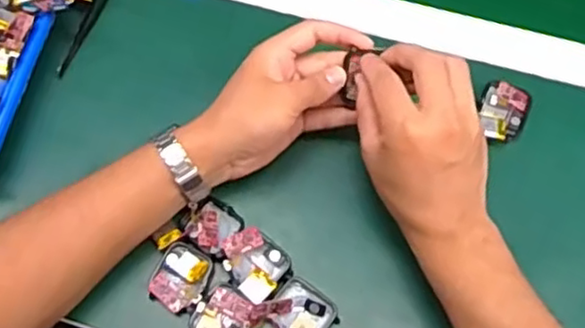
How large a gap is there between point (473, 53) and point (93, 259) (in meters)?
0.347

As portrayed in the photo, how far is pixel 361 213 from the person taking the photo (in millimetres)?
501

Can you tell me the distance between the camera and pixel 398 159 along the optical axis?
41.7 centimetres

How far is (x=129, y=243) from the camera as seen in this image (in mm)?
455

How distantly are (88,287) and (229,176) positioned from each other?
0.410 ft

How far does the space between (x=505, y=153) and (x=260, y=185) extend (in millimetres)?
195

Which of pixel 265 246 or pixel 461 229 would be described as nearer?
pixel 461 229

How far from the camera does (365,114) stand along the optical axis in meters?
0.456

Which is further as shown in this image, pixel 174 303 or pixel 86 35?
pixel 86 35

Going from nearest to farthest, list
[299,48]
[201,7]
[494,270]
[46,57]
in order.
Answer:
[494,270] < [299,48] < [46,57] < [201,7]

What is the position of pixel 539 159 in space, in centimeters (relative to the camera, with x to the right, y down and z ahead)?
(19.1, -0.3, 53.0)

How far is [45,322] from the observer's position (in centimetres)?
43.6

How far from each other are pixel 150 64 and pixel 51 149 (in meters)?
0.111

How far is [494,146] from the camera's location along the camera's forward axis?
0.536m

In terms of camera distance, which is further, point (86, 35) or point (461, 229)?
point (86, 35)

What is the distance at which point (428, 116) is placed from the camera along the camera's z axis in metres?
0.410

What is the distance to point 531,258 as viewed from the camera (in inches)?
19.87

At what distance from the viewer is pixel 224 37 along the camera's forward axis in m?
0.580

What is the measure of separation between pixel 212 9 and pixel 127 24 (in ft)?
0.249

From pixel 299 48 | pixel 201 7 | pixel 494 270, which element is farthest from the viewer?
pixel 201 7

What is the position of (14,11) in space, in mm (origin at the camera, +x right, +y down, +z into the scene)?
(-217, -120, 503)

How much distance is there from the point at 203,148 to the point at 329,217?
0.113 m

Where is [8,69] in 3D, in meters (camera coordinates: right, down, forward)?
(-0.220, -0.073, 0.500)
